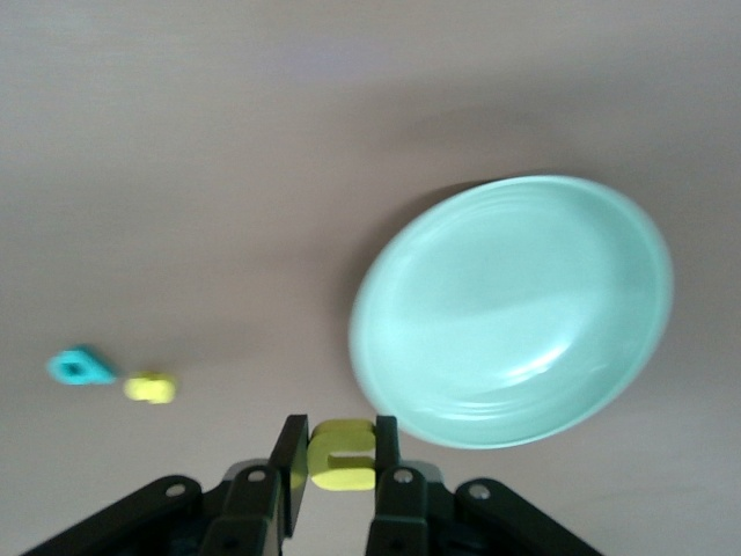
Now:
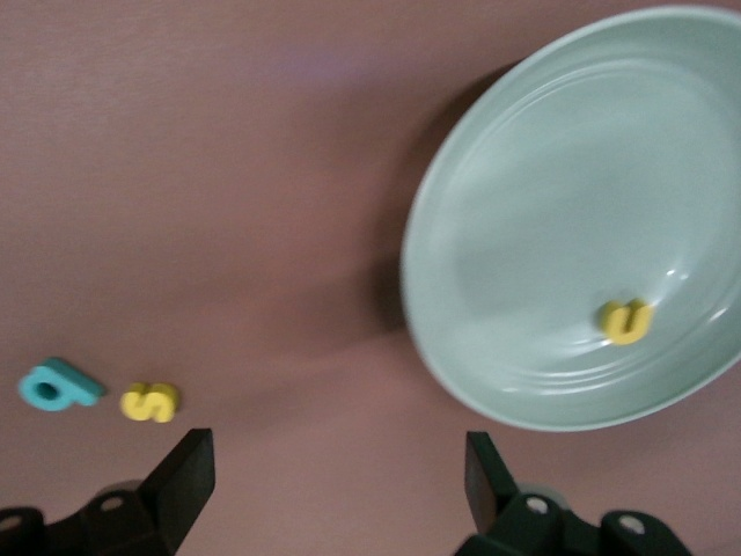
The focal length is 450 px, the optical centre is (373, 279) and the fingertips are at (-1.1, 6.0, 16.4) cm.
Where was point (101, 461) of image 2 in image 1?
[105, 428]
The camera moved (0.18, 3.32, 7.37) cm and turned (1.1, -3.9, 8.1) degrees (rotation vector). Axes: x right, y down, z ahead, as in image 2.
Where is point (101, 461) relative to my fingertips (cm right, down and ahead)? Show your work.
Match in image 1: (105, 428)
Lens distortion: small
Without the rotation = (105, 428) rotated by (-1.1, 3.9, -8.1) degrees = (166, 465)
Shift in x = 166 − 101 = 65 px
Pixels from centre = 166 − 373 = -207 px
Depth = (focal length × move right − pixels from centre × move ahead) / shift = (450 × 0.18 − (-207) × 7.37) / 65 = (81 − (-1525.59)) / 65 = 1606.59 / 65 = 24.7 cm
Right of the camera ≈ -15.1 cm
Down from the camera ≈ 10.2 cm
Offset = (right, down, depth) − fingertips = (-15.1, 10.2, 24.7) − (-1.1, 6.0, 16.4) = (-14.0, 4.2, 8.3) cm
Would closing now pinch that exact spot? no
